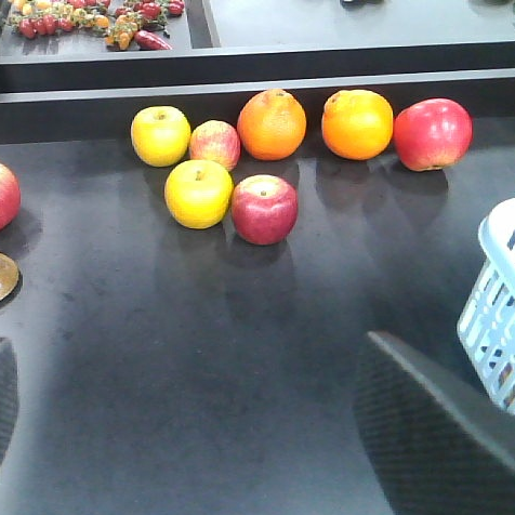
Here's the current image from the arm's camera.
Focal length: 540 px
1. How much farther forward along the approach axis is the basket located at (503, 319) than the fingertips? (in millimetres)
275 millimetres
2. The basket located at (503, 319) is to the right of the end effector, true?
yes
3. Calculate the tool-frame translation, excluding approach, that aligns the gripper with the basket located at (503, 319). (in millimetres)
right by 258 millimetres, down by 152 millimetres
